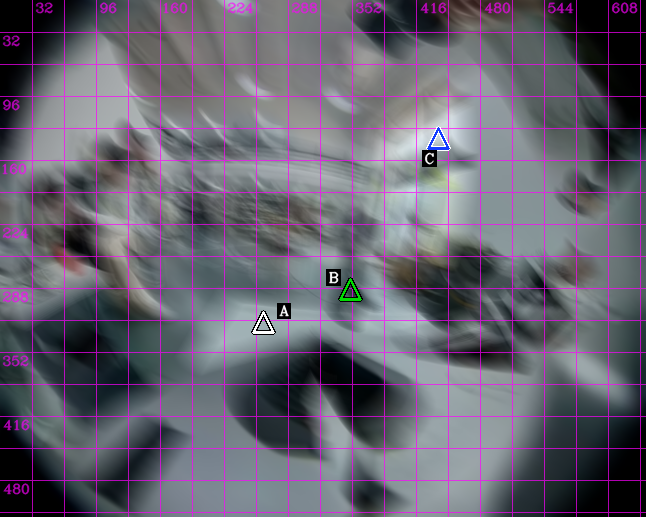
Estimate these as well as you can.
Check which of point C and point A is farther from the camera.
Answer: Point C.
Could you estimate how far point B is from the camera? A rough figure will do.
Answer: 0.3 m.
